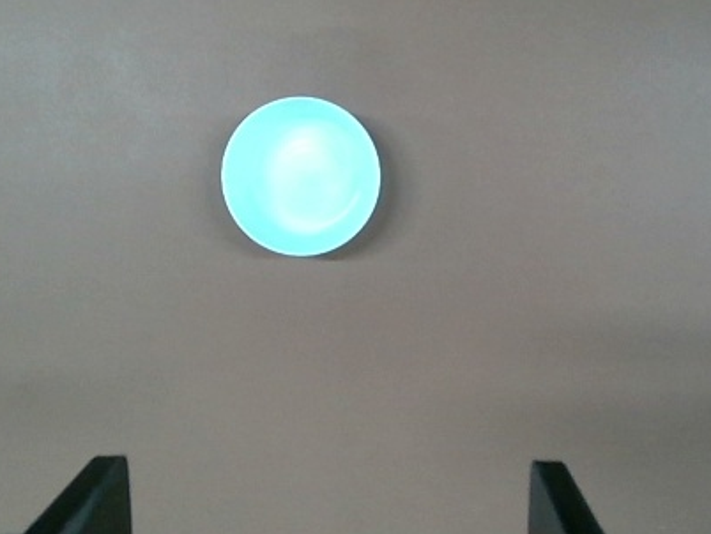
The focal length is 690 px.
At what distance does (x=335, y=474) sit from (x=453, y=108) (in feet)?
1.046

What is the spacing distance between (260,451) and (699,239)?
0.401m

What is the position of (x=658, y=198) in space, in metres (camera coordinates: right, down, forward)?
(0.244, -0.055, 0.538)

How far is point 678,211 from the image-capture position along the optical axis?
21.21 inches

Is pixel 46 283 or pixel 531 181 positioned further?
pixel 46 283

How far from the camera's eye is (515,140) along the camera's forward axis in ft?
1.773

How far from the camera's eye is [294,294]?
0.569 meters

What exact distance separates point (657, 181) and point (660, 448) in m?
0.221

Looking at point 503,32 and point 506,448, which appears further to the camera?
point 506,448

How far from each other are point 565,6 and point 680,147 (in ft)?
0.478

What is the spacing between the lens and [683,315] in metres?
0.549

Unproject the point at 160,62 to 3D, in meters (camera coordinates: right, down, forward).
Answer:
(-0.158, -0.166, 0.551)

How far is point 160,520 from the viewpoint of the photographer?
60.1cm

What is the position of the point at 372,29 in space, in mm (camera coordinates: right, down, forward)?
(14, -190, 537)

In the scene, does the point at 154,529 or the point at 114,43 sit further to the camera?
the point at 154,529

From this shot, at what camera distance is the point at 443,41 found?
534mm

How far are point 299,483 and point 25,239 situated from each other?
12.08 inches

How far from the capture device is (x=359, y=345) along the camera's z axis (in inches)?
22.46

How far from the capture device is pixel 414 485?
582mm

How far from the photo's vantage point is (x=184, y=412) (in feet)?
1.928

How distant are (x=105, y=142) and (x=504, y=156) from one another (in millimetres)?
326
